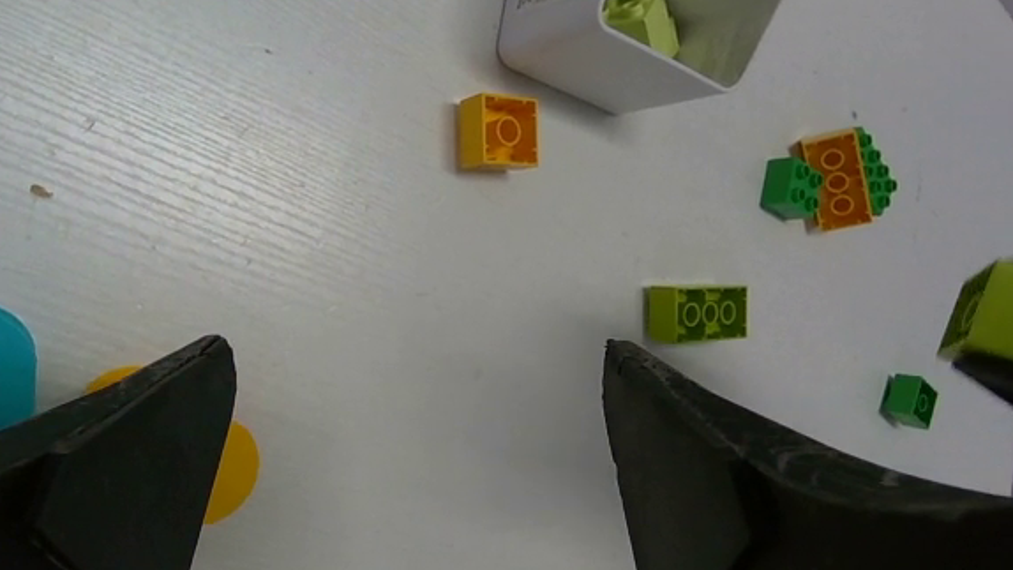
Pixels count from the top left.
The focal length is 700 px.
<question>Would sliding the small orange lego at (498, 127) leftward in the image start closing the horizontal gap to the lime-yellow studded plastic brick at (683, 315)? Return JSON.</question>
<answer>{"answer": "no"}</answer>
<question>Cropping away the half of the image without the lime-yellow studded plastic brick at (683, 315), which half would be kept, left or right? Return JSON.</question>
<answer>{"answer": "right"}</answer>
